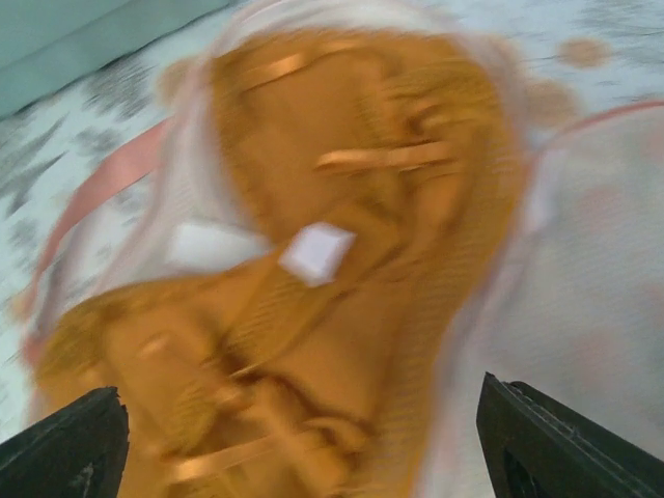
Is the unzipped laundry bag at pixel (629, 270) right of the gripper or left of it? Going by the photo, right.
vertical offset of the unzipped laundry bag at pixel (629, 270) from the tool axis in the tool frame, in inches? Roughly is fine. You'd move 1 inch down.
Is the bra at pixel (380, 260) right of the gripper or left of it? Going by the photo, right.
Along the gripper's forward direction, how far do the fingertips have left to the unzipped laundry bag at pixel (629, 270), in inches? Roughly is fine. Close to 5 inches.
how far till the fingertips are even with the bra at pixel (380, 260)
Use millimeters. Roughly 97 millimeters.
